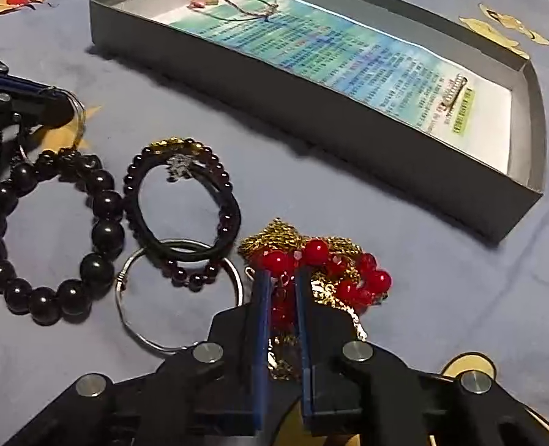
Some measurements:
### So how far away from us is the spot at pixel <467, 301> in this picture, in centimetres? Digits only.
13.8

### Please determine how far apart the shallow grey box at pixel <344, 118> and the small bar-shaped clip at pixel <455, 93> are. Give it in centimetres. Digits only.
13.9

### Using depth, how far is the spot at pixel <505, 164> from the spot at pixel <467, 301>, in centimetres? Digits only.
10.8

### i need the depth for the spot at pixel <504, 226>
Give it in centimetres. Digits only.
15.1

### How much distance separates the camera from the shallow grey box at pixel <344, 118>, in centimetres? Digits only.
16.3

### How much distance separates the camera from the small bar-shaped clip at pixel <455, 93>, in centimetres? Digits only.
24.4

### When you look at this picture and think about how far things are from the camera, which would you say is nearer, the spot at pixel <483, 183> or the spot at pixel <67, 69>?
spot at pixel <483, 183>

